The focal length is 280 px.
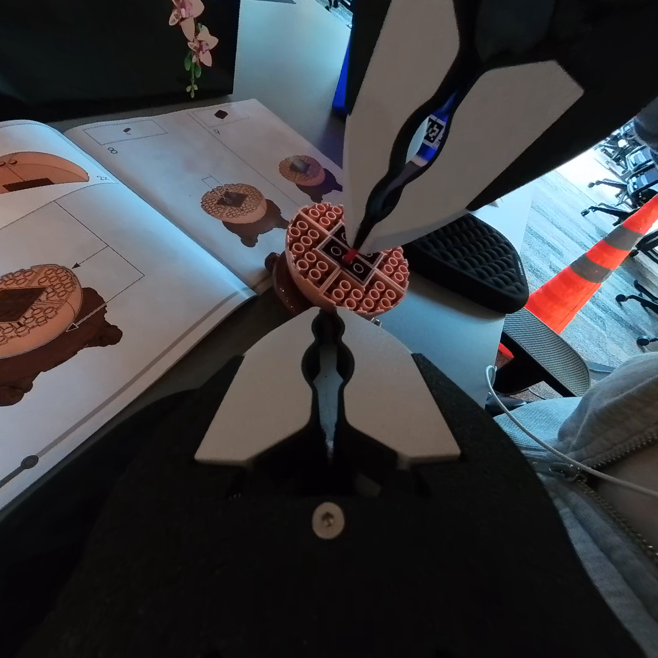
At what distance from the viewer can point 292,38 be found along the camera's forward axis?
0.435 metres

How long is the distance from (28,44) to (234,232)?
0.480 feet

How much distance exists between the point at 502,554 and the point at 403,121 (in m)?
0.122

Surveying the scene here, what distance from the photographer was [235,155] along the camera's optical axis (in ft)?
0.823

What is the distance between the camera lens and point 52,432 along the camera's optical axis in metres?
0.118

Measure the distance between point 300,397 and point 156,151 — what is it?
0.244 metres

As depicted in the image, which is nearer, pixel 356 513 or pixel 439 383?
pixel 356 513

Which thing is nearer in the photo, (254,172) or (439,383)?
(439,383)

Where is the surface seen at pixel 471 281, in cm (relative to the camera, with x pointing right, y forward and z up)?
(13.8, 26.8, 4.6)

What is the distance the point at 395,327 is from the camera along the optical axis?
0.225 metres

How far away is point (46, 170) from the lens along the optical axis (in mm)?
164

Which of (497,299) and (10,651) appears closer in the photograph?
(10,651)

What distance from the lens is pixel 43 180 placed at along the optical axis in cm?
16.1

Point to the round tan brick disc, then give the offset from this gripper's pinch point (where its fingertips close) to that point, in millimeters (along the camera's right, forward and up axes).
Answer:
(347, 259), offset (10, 10, 30)

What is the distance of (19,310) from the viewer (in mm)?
133

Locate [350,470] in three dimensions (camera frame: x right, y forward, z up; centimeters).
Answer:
(1.2, 15.6, -8.0)

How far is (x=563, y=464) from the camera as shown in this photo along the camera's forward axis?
0.164 m

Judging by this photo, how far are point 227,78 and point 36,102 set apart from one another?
0.165 metres
